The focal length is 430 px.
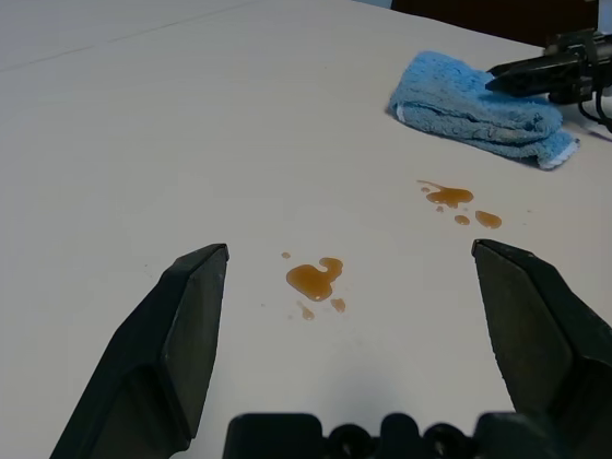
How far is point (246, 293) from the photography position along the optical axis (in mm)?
244

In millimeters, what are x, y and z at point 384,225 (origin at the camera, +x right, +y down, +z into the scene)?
(56, -3, 306)

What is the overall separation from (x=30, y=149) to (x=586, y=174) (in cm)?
47.6

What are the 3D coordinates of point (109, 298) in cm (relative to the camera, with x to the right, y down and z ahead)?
(-10.4, 3.7, 23.1)

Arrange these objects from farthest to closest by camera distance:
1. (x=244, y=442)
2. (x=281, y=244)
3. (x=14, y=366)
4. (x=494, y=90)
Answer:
1. (x=494, y=90)
2. (x=281, y=244)
3. (x=14, y=366)
4. (x=244, y=442)

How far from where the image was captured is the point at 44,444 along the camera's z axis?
170 mm

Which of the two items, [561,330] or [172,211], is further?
[172,211]

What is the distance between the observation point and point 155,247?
0.869 ft

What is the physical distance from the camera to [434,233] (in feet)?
1.00

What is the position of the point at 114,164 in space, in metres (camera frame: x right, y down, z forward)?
(-0.143, -0.049, 0.328)

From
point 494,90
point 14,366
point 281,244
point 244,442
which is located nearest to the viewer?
point 244,442

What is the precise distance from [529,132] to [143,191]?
0.34 meters

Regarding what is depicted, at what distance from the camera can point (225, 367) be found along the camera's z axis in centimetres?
20.6

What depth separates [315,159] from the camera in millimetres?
366

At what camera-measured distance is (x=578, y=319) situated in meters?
0.08

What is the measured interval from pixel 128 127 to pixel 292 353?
10.20 inches

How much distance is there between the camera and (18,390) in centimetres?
18.7

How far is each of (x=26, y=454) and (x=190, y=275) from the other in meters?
0.13

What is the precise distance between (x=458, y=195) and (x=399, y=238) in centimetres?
8.5

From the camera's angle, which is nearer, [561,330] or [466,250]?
[561,330]

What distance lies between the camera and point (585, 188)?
37.8cm

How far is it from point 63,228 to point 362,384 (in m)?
0.20

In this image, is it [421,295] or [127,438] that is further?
[421,295]
